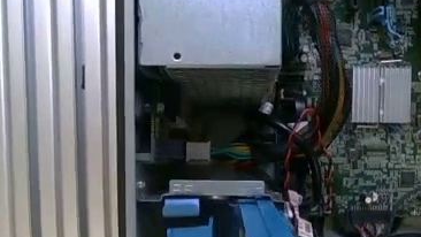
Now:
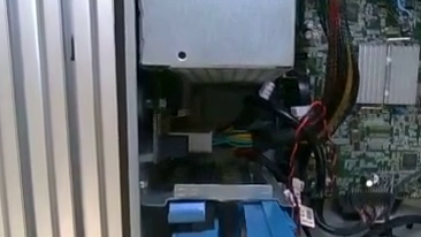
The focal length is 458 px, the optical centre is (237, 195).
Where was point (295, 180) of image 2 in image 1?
[292, 192]
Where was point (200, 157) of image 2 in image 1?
[199, 165]
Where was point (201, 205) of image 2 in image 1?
[196, 200]
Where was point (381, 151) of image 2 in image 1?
[379, 169]
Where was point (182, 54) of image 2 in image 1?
[177, 55]
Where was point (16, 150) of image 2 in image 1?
[26, 170]
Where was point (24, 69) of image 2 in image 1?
[37, 95]
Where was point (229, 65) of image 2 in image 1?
[221, 64]
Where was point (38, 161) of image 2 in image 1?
[47, 181]
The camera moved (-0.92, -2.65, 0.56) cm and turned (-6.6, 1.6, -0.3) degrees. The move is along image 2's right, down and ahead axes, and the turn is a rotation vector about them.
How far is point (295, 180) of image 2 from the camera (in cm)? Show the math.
Same point in image 1: (292, 192)
Lens distortion: small
Without the rotation = (292, 192) rotated by (6.6, -1.6, 0.3) degrees = (280, 139)
Shift in y = 139 - 180 = -41 px
Pixels from centre = 139 - 195 = -56 px
Depth = (focal length * move down - pixels from centre * move ahead) / shift = (458 * (-2.65) - (-56) * 0.56) / (-41) = (-1213.7 - (-31.36)) / (-41) = -1182.34 / (-41) = 28.8 cm
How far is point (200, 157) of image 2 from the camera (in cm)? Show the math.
Same point in image 1: (199, 165)
Lens distortion: small
Without the rotation = (199, 165) rotated by (6.6, -1.6, 0.3) degrees = (186, 111)
Shift in y = 111 - 157 = -46 px
Pixels from centre = 111 - 195 = -84 px
Depth = (focal length * move down - pixels from centre * move ahead) / shift = (458 * (-2.65) - (-84) * 0.56) / (-46) = (-1213.7 - (-47.04)) / (-46) = -1166.66 / (-46) = 25.4 cm
